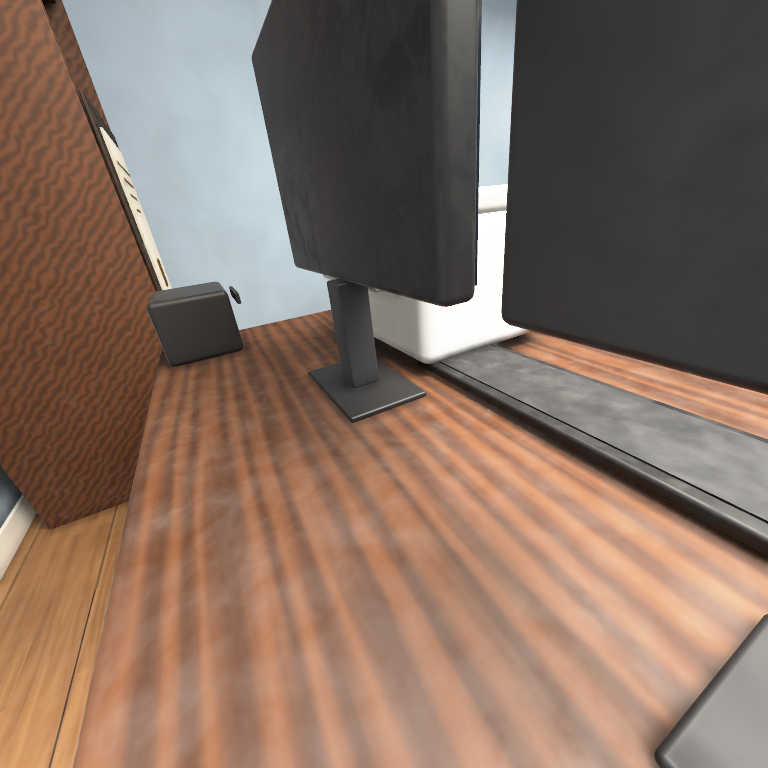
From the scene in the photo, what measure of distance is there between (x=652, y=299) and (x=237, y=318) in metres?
2.376

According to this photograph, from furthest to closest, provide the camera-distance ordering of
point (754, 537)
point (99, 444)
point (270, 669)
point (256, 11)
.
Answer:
point (256, 11), point (99, 444), point (754, 537), point (270, 669)

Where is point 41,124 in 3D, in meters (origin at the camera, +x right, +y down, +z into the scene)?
(-1.045, -0.792, 1.042)

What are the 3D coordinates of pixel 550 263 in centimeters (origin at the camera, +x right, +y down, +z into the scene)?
(11.9, -8.6, 24.4)

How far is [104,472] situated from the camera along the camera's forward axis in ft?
4.786

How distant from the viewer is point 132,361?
1.367 m

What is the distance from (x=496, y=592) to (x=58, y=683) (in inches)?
51.72

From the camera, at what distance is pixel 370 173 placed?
16.60 inches

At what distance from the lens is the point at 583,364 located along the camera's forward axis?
0.709m

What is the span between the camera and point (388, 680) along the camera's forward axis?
26.3 centimetres

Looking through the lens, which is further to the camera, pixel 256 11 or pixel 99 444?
pixel 256 11

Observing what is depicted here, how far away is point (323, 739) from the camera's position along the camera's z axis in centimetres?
23.7

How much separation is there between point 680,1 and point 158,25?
246.4 centimetres

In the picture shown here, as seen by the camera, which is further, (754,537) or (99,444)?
(99,444)

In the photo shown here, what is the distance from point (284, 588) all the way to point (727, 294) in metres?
0.402

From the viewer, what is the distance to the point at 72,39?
145.7cm

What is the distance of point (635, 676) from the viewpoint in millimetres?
250

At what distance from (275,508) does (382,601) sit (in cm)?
18.7

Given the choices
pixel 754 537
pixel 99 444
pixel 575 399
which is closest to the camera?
pixel 754 537

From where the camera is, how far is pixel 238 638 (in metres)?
0.302

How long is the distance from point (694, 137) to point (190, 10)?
2527mm

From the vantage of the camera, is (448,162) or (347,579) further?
(347,579)

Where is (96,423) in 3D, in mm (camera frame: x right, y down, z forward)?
(-1164, 160, 1383)
